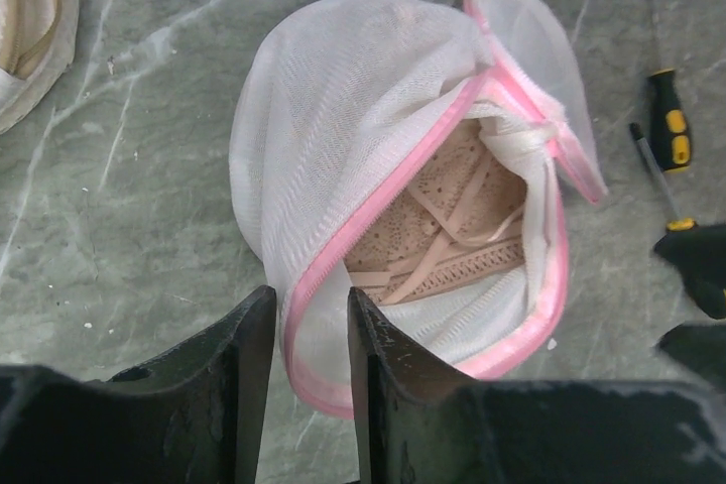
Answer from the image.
[request] Tell me the gap between the fingertips and the laundry bag at <410, 128>. Tell me briefly.
[reply] About 7 centimetres from the laundry bag at <410, 128>.
[request] Tell me the gap between the fingertips and the yellow-and-black screwdriver at <714, 299>. Tell me briefly.
[reply] About 42 centimetres from the yellow-and-black screwdriver at <714, 299>.
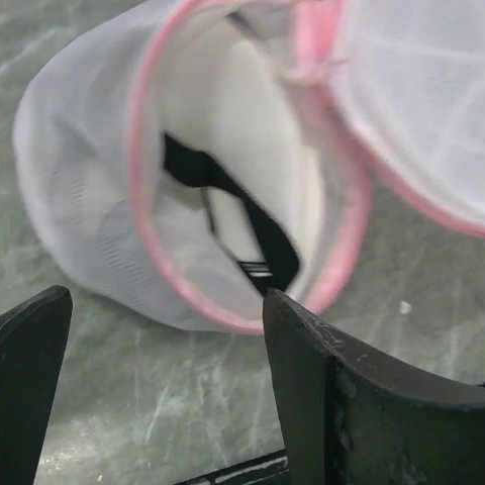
[request] Tell me the gap between the fingertips and the laundry bag at <197, 191>. Tell me briefly.
[reply] About 8 centimetres from the laundry bag at <197, 191>.
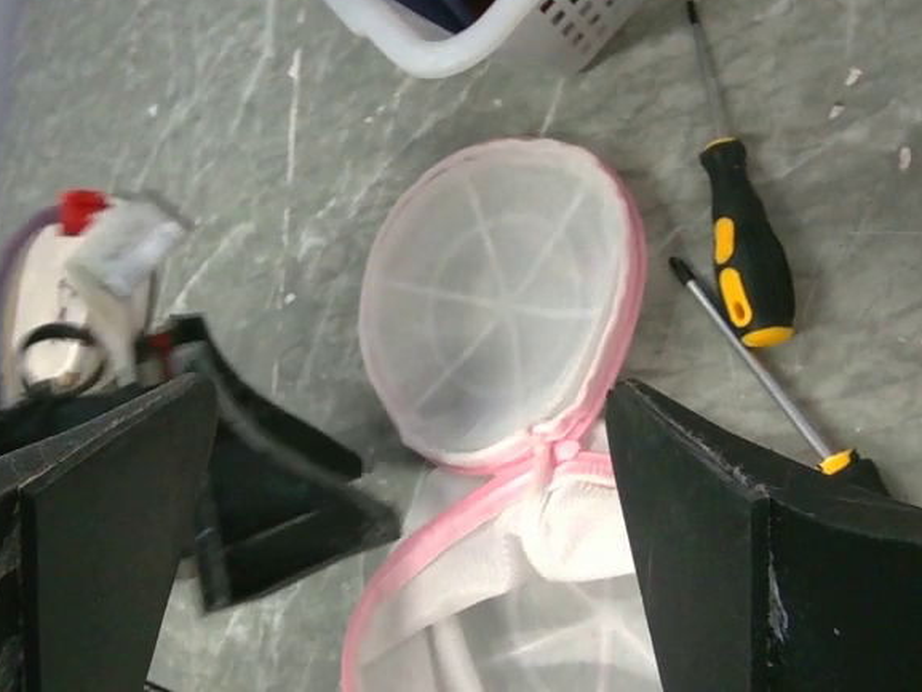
[request] Tell me the gap between the fingertips and the yellow-and-black screwdriver at <751, 269>. Tell me briefly.
[reply] About 16 centimetres from the yellow-and-black screwdriver at <751, 269>.
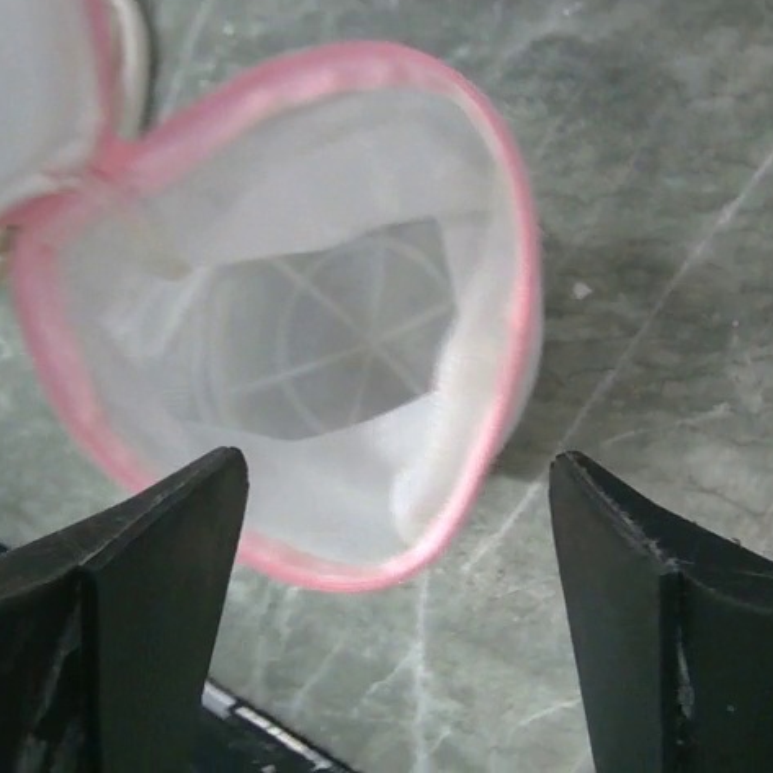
[request] Tell me the gap between the fingertips and the bag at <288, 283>. Tell me briefly.
[reply] About 20 centimetres from the bag.
